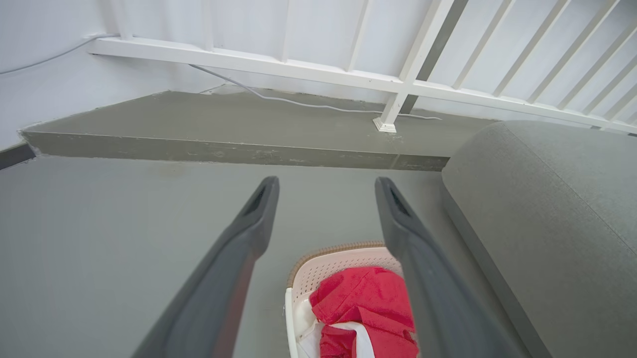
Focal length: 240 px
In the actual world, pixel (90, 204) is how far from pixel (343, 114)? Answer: 750 mm
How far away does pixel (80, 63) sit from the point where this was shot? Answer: 538 mm
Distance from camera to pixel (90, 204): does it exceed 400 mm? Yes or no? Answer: Yes
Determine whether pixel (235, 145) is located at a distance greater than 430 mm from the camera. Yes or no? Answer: Yes
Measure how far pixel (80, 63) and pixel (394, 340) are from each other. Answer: 874 mm
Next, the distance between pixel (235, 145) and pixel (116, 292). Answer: 396 mm
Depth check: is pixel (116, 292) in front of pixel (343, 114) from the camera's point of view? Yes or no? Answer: Yes
